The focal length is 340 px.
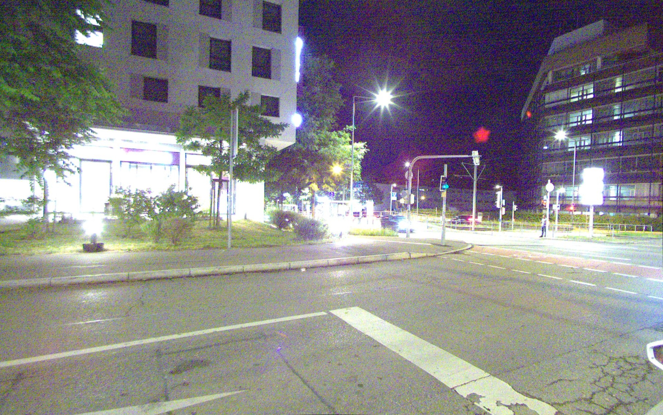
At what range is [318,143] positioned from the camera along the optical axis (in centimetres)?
3646

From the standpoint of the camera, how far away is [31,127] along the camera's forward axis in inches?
340

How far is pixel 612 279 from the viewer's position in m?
7.61

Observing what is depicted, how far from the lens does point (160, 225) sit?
30.4 feet

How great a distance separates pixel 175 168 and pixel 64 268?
14403 mm

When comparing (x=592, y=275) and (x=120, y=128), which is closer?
(x=592, y=275)

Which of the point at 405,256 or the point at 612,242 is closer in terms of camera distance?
the point at 405,256

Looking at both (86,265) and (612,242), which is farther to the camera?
(612,242)

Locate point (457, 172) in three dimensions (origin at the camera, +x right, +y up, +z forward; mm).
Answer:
(13637, 3993, 37531)

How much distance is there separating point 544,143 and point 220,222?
6153 cm

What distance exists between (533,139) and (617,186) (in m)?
15.4

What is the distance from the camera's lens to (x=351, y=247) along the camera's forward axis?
1040cm

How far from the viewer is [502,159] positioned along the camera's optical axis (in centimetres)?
3664

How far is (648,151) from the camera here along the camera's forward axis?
46549mm

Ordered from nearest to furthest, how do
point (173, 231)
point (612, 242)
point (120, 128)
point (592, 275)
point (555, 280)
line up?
point (555, 280)
point (592, 275)
point (173, 231)
point (120, 128)
point (612, 242)

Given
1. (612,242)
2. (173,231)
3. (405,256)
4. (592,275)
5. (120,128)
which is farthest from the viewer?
(612,242)

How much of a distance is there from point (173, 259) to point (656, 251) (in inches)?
722

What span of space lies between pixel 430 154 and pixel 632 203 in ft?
143

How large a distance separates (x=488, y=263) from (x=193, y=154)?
55.4 ft

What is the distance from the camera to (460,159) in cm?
3762

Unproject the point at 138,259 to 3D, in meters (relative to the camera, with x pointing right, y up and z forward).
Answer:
(-4.17, -1.01, 7.24)

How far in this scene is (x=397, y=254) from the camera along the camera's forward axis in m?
10.3

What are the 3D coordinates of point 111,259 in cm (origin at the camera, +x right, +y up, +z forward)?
(-464, -99, 709)
